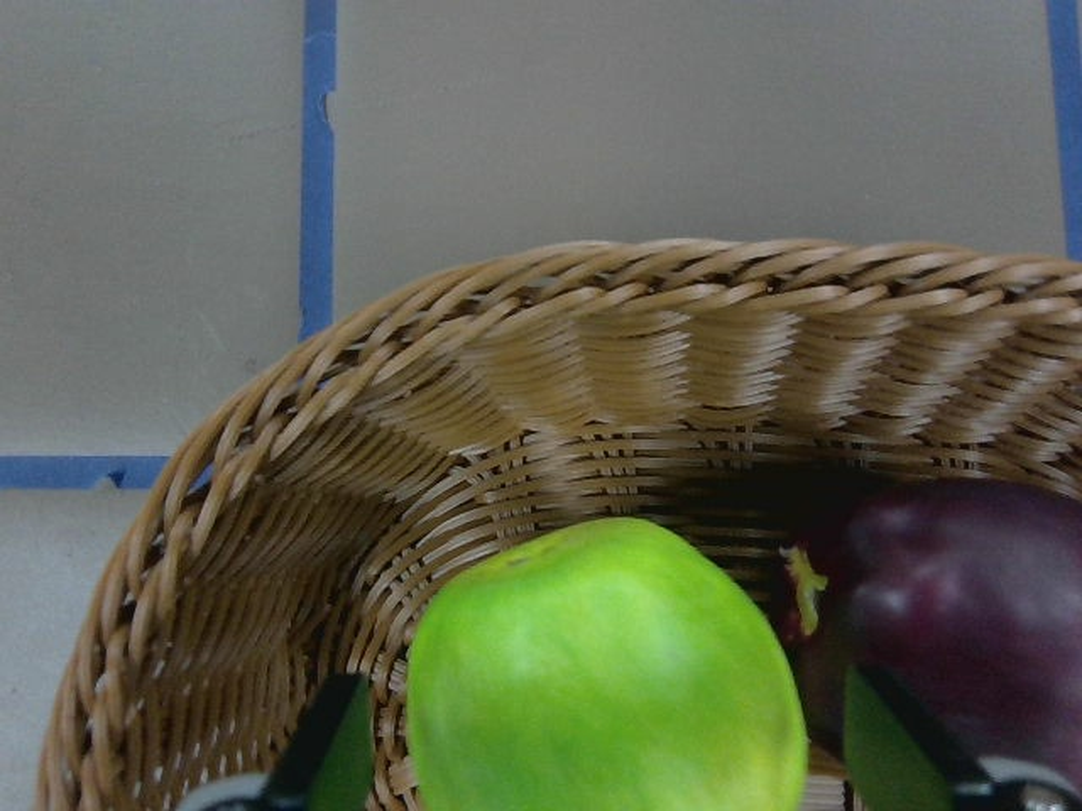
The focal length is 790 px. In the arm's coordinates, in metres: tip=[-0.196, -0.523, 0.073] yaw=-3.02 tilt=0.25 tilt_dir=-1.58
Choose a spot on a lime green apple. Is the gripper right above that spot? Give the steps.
Lime green apple: at (602, 676)
Where the gripper would land: (603, 690)
Error right in the image ≈ -0.001 m
Error up in the image ≈ 0.005 m
Image right, in the arm's axes = (cos(yaw), sin(yaw)) = (cos(-3.02), sin(-3.02)) = (-0.993, -0.121)
Image up, in the arm's axes = (-sin(yaw), cos(yaw)) = (0.121, -0.993)
Move = error right × image right + error up × image up = -0.001 × (-0.993, -0.121) + 0.005 × (0.121, -0.993) = (0.002, -0.005) m
Goal = tip + move = (-0.196, -0.523) + (0.002, -0.005) = (-0.194, -0.528) m
Length of the move = √(0.002² + (-0.005)²) = 0.005 m
Lined up (within 0.02 m)? 0.005 < 0.02, so yes
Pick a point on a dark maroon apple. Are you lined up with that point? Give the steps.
Dark maroon apple: at (981, 592)
Where the gripper would land: (603, 690)
Error right in the image ≈ 0.075 m
Error up in the image ≈ 0.018 m
Image right, in the arm's axes = (cos(yaw), sin(yaw)) = (cos(-3.02), sin(-3.02)) = (-0.993, -0.121)
Image up, in the arm's axes = (-sin(yaw), cos(yaw)) = (0.121, -0.993)
Move = error right × image right + error up × image up = 0.075 × (-0.993, -0.121) + 0.018 × (0.121, -0.993) = (-0.072, -0.027) m
Goal = tip + move = (-0.196, -0.523) + (-0.072, -0.027) = (-0.268, -0.550) m
Length of the move = √((-0.072)² + (-0.027)²) = 0.077 m
Lined up (within 0.02 m)? 0.077 ≥ 0.02, so no
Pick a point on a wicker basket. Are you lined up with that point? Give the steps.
Wicker basket: at (677, 337)
Where the gripper would land: (603, 690)
Error right in the image ≈ 0.019 m
Error up in the image ≈ 0.075 m
Image right, in the arm's axes = (cos(yaw), sin(yaw)) = (cos(-3.02), sin(-3.02)) = (-0.993, -0.121)
Image up, in the arm's axes = (-sin(yaw), cos(yaw)) = (0.121, -0.993)
Move = error right × image right + error up × image up = 0.019 × (-0.993, -0.121) + 0.075 × (0.121, -0.993) = (-0.010, -0.077) m
Goal = tip + move = (-0.196, -0.523) + (-0.010, -0.077) = (-0.206, -0.600) m
Length of the move = √((-0.010)² + (-0.077)²) = 0.078 m
Lined up (within 0.02 m)? 0.078 ≥ 0.02, so no
